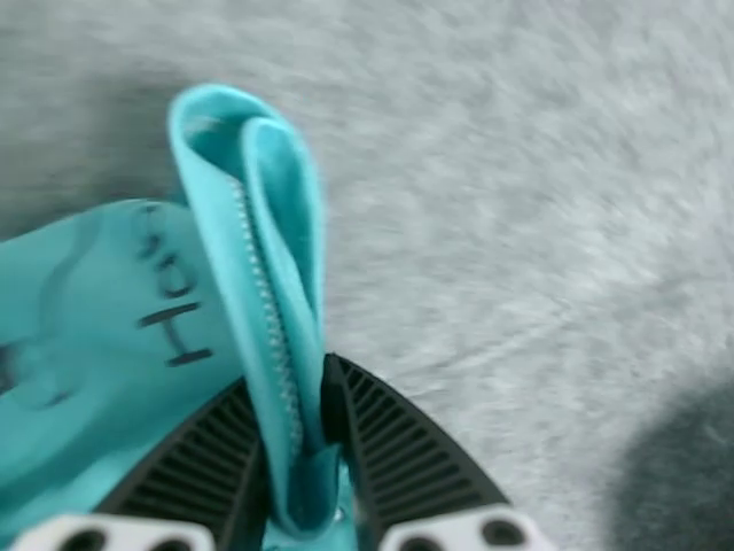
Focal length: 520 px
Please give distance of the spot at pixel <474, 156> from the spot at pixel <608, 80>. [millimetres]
53 millimetres
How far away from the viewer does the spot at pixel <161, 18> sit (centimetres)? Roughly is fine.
18 centimetres
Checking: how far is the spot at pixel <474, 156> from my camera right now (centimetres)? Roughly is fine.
19 centimetres
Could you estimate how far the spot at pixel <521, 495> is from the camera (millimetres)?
203 millimetres
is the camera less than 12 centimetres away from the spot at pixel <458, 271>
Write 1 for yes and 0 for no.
0
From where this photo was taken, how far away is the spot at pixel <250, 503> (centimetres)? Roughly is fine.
9 centimetres
